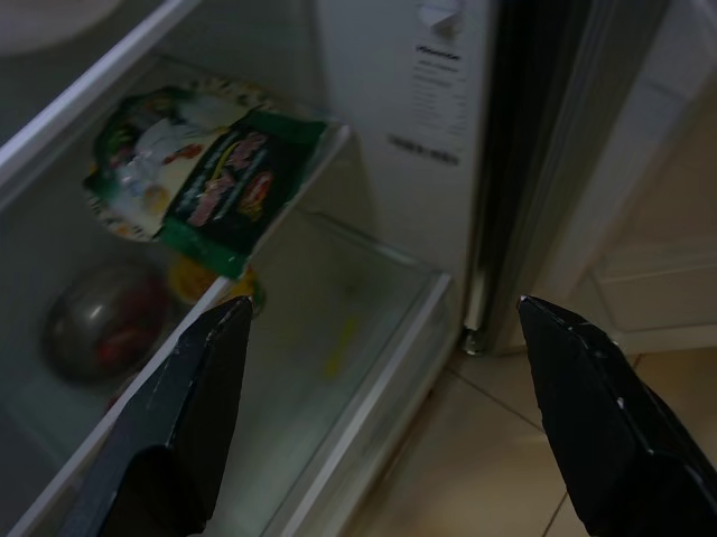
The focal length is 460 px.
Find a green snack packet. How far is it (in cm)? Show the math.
Pixel: (248, 176)
Opposite edges: (203, 155), (281, 207)
Size in the image = √((281 - 203)² + (207 - 155)²) = 94 px
Actual size ≈ 9.4 cm
Distance from the camera = focal length · actual size / size in the image = 460 · 9.4 / 94 = 46.0 cm
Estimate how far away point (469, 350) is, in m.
0.855
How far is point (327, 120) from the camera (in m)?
0.470
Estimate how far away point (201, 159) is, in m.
0.445
